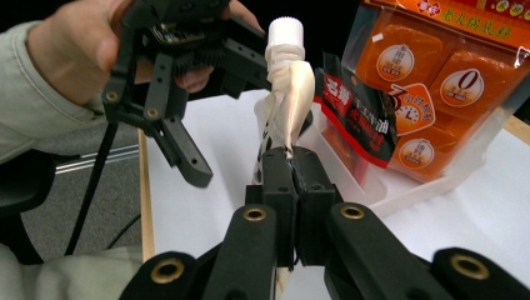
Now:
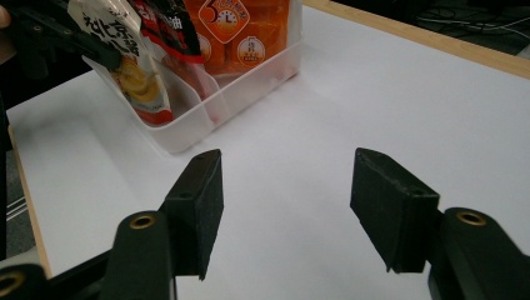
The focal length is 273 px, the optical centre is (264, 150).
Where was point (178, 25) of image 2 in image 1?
[383, 129]
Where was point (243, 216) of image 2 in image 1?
out of view
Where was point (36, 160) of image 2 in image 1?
[162, 180]
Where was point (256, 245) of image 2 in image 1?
out of view
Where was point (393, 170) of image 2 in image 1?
on the gripper
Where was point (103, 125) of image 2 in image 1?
[231, 166]
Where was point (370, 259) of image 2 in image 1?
out of view
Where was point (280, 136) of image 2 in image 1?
hidden
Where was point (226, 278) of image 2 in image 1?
out of view
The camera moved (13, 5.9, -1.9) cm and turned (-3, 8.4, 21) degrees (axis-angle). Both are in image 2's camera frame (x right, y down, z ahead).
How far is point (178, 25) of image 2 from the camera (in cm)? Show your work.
In image 1: (383, 129)
Lens distortion: small
Without the rotation = (383, 129) rotated by (3, -8.4, -21) degrees = (323, 83)
Disparity in x = 323 - 178 = 145 px
Pixels from centre = 323 - 264 = 59 px
Depth = (focal length * move right - pixels from centre * move ahead) / disparity = (273 * 13 - 59 * (-1.9)) / 145 = (3549 - (-112.1)) / 145 = 3661.1 / 145 = 25.2 cm
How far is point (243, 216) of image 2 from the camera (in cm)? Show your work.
In image 1: out of view, so can't triangulate
Estimated depth ≈ 24.9 cm
